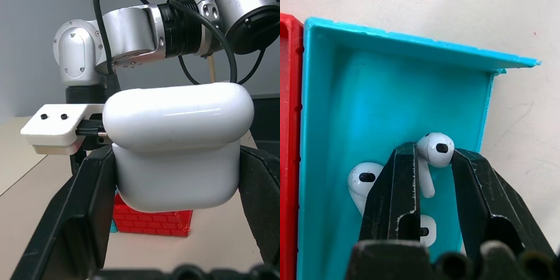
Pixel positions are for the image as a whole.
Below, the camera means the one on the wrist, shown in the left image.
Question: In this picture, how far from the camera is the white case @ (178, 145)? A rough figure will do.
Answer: Maybe 8 cm.

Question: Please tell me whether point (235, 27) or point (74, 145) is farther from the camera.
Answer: Point (235, 27).

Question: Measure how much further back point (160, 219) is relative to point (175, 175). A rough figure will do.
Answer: 13 cm.

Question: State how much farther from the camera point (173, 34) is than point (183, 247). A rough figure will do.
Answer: 4 cm.

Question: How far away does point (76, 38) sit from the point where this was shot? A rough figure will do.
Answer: Around 24 cm.

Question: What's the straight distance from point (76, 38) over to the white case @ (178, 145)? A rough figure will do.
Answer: Best guess: 20 cm.

